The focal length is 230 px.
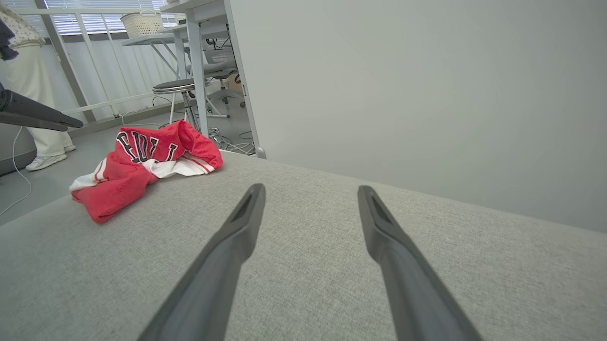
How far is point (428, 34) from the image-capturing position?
0.394 m

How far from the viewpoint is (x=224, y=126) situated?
6.869ft

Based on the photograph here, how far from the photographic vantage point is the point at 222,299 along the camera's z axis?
64 mm

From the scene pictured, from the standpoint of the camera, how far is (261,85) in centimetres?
69.9

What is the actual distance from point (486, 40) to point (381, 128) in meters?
0.233

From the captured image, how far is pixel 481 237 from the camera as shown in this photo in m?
0.219

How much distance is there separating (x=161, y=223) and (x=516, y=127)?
554mm

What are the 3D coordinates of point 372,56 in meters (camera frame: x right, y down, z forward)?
(0.143, -0.230, 0.468)

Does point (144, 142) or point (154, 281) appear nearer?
point (154, 281)

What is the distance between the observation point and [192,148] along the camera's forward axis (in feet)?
1.421

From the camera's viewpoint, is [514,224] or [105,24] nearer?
[514,224]

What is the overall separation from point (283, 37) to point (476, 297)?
0.619 m

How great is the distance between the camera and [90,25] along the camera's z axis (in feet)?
7.331

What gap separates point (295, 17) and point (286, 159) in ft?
1.332

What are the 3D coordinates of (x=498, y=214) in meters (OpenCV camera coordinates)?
(0.222, 0.051, 0.257)

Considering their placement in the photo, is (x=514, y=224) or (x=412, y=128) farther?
(x=412, y=128)

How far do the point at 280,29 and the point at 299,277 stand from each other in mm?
583

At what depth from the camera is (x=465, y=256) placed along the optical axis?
0.653 feet

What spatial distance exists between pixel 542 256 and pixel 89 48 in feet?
11.055

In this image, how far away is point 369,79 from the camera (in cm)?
49.2

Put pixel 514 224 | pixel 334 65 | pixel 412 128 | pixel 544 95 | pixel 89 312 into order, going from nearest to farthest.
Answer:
pixel 89 312 < pixel 514 224 < pixel 544 95 < pixel 412 128 < pixel 334 65

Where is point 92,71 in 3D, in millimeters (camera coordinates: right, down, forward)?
(-2166, -1011, 2301)

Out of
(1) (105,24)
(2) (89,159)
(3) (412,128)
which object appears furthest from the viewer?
(1) (105,24)
